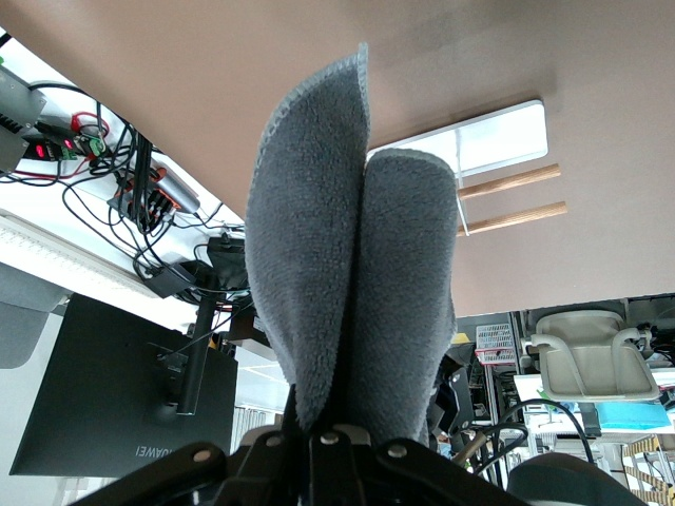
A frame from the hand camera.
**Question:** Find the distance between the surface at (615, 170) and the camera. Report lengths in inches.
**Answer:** about 23.1 inches

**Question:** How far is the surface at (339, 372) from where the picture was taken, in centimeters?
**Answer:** about 14.9 centimeters

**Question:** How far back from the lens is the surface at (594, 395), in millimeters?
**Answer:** about 1814 millimeters

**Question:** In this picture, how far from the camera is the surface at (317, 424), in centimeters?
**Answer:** about 12.8 centimeters

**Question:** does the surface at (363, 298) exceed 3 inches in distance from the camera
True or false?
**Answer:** true

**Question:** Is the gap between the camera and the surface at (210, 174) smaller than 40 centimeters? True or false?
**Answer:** false

